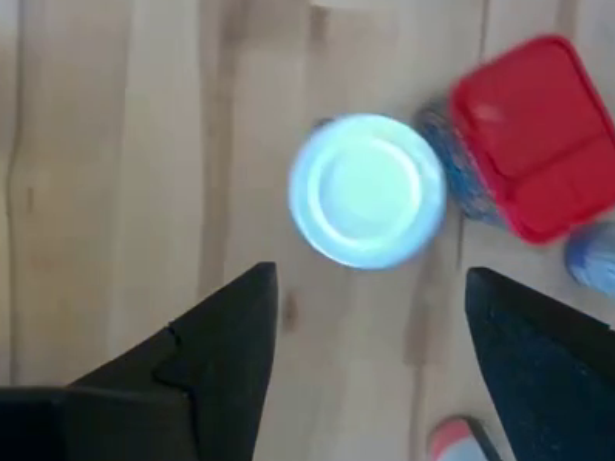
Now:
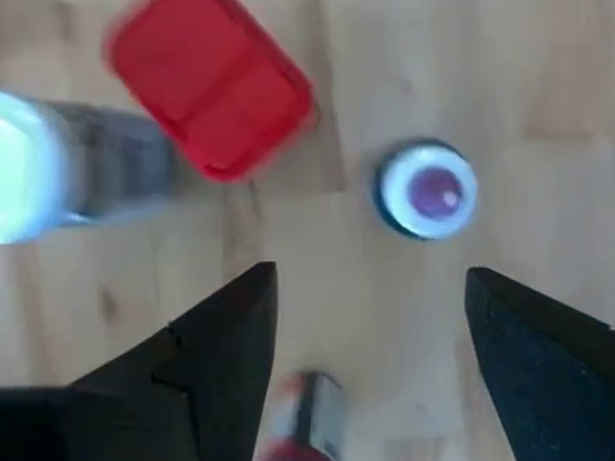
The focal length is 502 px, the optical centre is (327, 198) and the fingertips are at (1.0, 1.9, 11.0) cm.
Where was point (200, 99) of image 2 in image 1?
[537, 164]
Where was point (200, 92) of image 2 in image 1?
[537, 155]
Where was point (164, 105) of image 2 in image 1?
[498, 160]
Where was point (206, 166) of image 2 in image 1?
[523, 226]
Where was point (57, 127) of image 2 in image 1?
[442, 170]
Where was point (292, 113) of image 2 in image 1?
out of view
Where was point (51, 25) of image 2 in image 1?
[302, 30]
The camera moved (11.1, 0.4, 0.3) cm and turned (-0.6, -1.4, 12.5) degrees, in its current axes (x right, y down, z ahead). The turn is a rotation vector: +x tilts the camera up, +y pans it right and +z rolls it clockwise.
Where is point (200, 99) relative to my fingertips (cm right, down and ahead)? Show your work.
Same point in image 1: (537, 164)
Lens distortion: small
Without the rotation = (537, 164) rotated by (0.6, 1.4, -12.5) degrees = (539, 112)
Shift in x = 539 - 200 = 339 px
Pixels from centre = 539 - 327 = 212 px
Depth = (focal length × move right - pixels from centre × move ahead) / shift = (502 × 11.1 - 212 × 0.3) / 339 = (5572.2 - 63.6) / 339 = 5508.6 / 339 = 16.2 cm
Right of the camera = (x - centre x) × depth / focal length = (200 - 327) × 16.2 / 502 = -4.1 cm
Down from the camera = (y - centre y) × depth / focal length = (99 - 198) × 16.2 / 502 = -3.2 cm
From the fingertips = (right, down, depth) - fingertips = (-4.1, -3.2, 16.2) - (1.0, 1.9, 11.0) = (-5.1, -5.1, 5.2) cm
Between the fingers? no
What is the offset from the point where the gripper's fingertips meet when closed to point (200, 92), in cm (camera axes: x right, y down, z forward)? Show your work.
Same point in image 1: (537, 155)
Lens distortion: small
Without the rotation = (537, 155) rotated by (0.6, 1.4, -12.5) degrees = (537, 103)
Shift in x = 537 - 200 = 337 px
Pixels from centre = 537 - 327 = 210 px
Depth = (focal length × move right - pixels from centre × move ahead) / shift = (502 × 11.1 - 210 × 0.3) / 337 = (5572.2 - 63) / 337 = 5509.2 / 337 = 16.3 cm
Right of the camera = (x - centre x) × depth / focal length = (200 - 327) × 16.3 / 502 = -4.1 cm
Down from the camera = (y - centre y) × depth / focal length = (92 - 198) × 16.3 / 502 = -3.4 cm
From the fingertips = (right, down, depth) - fingertips = (-4.1, -3.4, 16.3) - (1.0, 1.9, 11.0) = (-5.1, -5.3, 5.3) cm
Between the fingers? no
